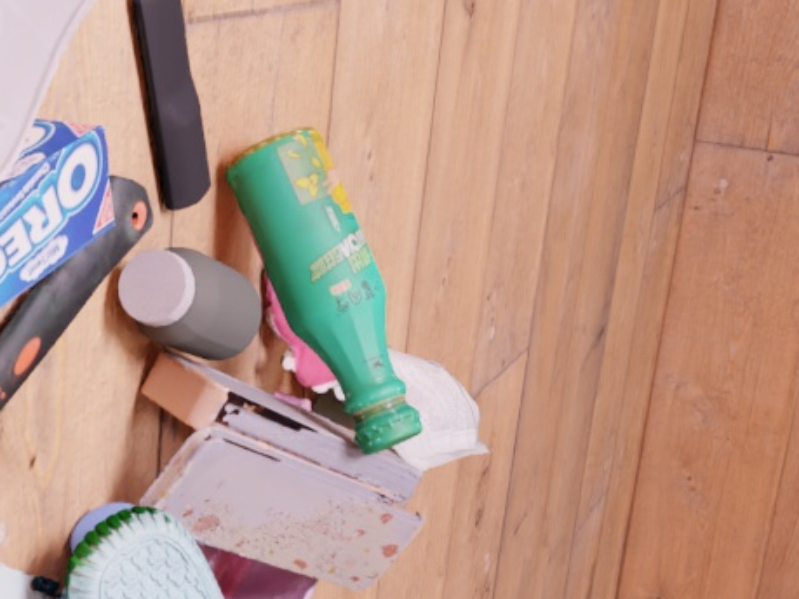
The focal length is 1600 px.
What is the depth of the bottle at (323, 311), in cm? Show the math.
Edges: (269, 139), (396, 445)
Real size ≈ 21.3 cm
Size in pixels = sqrt((396 - 269)^2 + (445 - 139)^2) = 331 px
Depth = focal length * real size / size in pixels = 1600 * 21.3 / 331 = 103.0 cm
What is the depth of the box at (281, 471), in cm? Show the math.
Edges: (144, 394), (418, 515)
Real size ≈ 19.6 cm
Size in pixels = sqrt((418 - 144)^2 + (515 - 394)^2) = 300 px
Depth = focal length * real size / size in pixels = 1600 * 19.6 / 300 = 104.5 cm
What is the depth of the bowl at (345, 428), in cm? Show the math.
Edges: (310, 388), (414, 491)
Real size ≈ 12.4 cm
Size in pixels = sqrt((414 - 310)^2 + (491 - 388)^2) = 146 px
Depth = focal length * real size / size in pixels = 1600 * 12.4 / 146 = 135.9 cm
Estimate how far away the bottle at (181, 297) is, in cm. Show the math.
Edges: (119, 303), (260, 303)
Real size ≈ 8.5 cm
Size in pixels = 260 - 119 = 141 px
Depth = focal length * real size / size in pixels = 1600 * 8.5 / 141 = 96.5 cm
